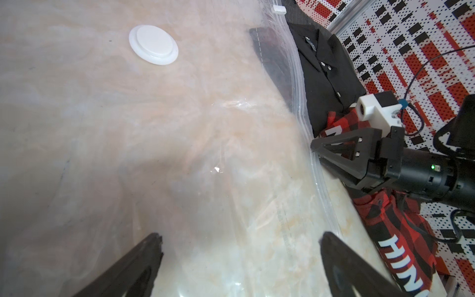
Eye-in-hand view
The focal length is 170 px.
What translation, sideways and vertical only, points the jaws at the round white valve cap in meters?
left 0.110 meters / up 0.102 meters
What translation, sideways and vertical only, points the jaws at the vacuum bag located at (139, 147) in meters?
left 0.101 meters / up 0.012 meters
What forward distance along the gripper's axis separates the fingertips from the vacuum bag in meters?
0.087 meters
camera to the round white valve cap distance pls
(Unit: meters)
0.211 meters
